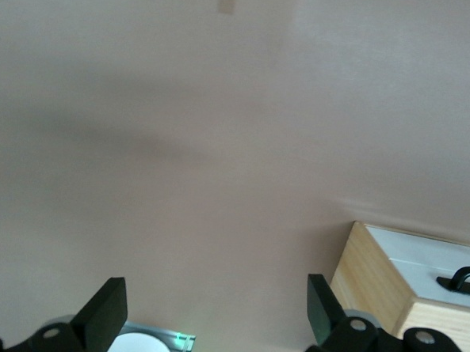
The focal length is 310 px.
- the handle at (463, 277) side relative to gripper (left/right): Right.
